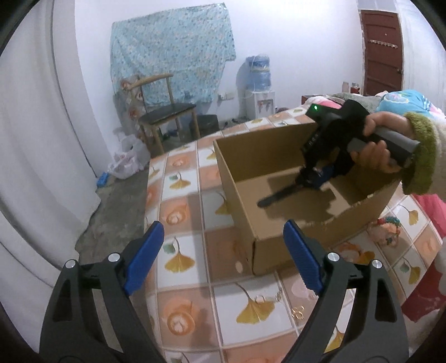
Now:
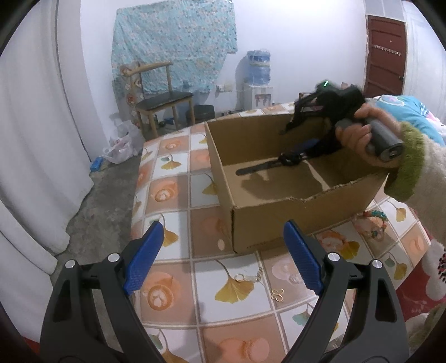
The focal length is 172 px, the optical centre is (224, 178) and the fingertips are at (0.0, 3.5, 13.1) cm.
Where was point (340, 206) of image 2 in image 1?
[357, 220]
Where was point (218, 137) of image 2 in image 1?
[228, 154]
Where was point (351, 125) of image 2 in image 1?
[365, 145]
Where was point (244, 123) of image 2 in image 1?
[253, 137]
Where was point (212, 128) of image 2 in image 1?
[221, 145]
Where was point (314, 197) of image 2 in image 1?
[334, 219]
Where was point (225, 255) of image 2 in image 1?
[243, 277]
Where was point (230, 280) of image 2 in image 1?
[251, 302]
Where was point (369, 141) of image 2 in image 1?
[389, 156]
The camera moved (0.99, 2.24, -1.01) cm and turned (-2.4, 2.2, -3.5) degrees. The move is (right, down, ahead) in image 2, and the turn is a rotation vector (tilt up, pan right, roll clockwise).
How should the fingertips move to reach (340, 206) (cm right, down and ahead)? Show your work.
Match in image 1: (357, 220)
Lens distortion: too large to triangulate
Depth ≈ 20.7 cm
Right of the camera ≈ 17.1 cm
Down from the camera ≈ 4.2 cm
Offset = (right, down, depth) − fingertips = (17.1, 4.2, 20.7) − (0.0, 3.5, 13.1) = (17.1, 0.7, 7.6) cm
If I closed now, would that point be between the fingertips? no
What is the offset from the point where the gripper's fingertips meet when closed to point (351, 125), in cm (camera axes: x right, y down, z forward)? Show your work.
Match in image 1: (365, 145)
Lens distortion: too large to triangulate
Depth ≈ 18.1 cm
Right of the camera ≈ 17.5 cm
Down from the camera ≈ -7.3 cm
Offset = (right, down, depth) − fingertips = (17.5, -7.3, 18.1) − (0.0, 3.5, 13.1) = (17.5, -10.8, 5.0) cm
If I closed now, would that point be between the fingertips? no
